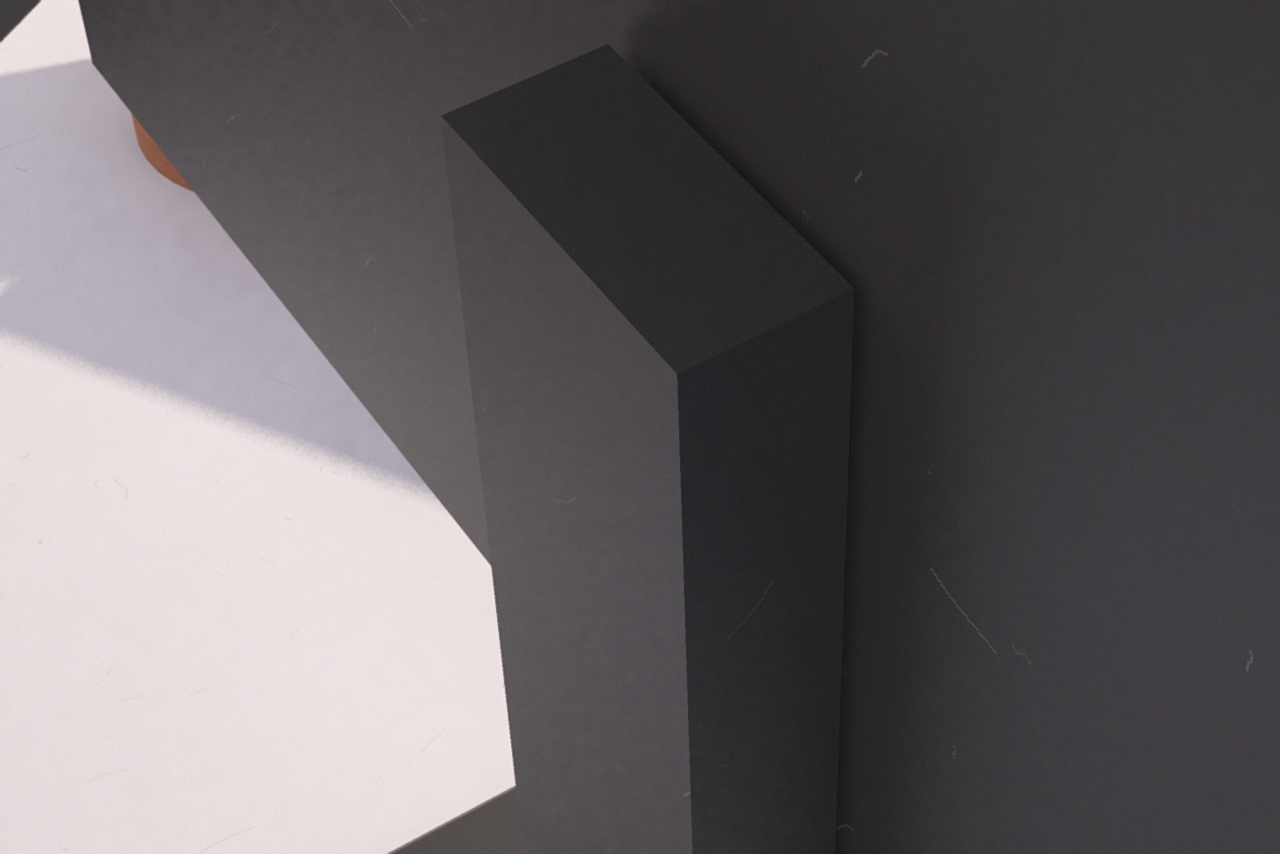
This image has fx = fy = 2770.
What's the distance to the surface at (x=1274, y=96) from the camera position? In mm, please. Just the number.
243
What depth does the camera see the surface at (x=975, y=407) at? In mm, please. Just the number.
317
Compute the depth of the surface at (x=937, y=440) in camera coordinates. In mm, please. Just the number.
329
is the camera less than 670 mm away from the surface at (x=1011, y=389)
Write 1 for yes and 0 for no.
1
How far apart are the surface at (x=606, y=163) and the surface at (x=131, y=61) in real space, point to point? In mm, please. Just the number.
264
